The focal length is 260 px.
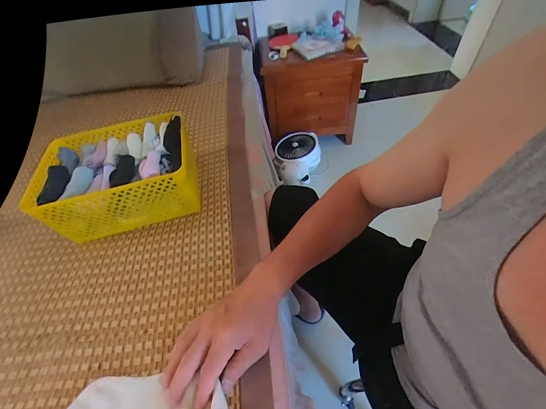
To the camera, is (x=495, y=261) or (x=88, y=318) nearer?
(x=495, y=261)

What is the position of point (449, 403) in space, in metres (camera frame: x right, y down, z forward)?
(0.205, 0.233, 0.308)

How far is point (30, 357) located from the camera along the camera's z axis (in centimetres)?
38.0

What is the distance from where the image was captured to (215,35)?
1.047m

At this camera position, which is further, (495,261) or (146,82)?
(146,82)

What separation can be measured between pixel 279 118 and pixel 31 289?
3.768 feet

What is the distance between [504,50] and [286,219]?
450 mm

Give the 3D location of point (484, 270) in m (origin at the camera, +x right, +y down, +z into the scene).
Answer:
(0.182, 0.057, 0.229)

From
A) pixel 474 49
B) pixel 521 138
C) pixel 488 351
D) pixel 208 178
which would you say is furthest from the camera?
pixel 474 49

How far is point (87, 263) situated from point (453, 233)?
0.563m

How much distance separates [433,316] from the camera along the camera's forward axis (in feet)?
1.031

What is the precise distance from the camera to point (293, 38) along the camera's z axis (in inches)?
43.81

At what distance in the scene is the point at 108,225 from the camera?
49.5 centimetres

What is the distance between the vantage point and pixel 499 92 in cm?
25.7

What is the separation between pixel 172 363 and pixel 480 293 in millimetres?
359

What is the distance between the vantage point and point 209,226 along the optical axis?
1.632 feet

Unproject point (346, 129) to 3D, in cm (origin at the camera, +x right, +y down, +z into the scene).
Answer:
(37.7, -39.0, 137.0)

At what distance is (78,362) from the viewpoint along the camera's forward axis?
373 millimetres

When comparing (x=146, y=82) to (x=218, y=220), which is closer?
(x=218, y=220)

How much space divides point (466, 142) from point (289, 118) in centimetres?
110.0

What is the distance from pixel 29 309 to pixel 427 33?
1.981 metres

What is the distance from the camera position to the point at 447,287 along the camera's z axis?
0.921ft

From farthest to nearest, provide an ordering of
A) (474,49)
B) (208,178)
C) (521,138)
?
(474,49)
(208,178)
(521,138)
